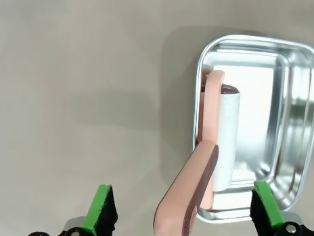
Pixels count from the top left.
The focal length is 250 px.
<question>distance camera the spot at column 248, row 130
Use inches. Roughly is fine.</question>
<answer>roughly 11 inches</answer>
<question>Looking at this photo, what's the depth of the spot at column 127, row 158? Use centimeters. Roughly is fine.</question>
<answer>roughly 27 centimeters</answer>
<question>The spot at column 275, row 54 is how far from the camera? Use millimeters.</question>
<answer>roughly 236 millimeters</answer>
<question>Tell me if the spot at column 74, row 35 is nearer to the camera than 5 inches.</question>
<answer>no</answer>
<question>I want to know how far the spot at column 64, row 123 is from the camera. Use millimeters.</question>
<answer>roughly 258 millimeters</answer>
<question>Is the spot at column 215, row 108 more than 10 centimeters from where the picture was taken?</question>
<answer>yes</answer>
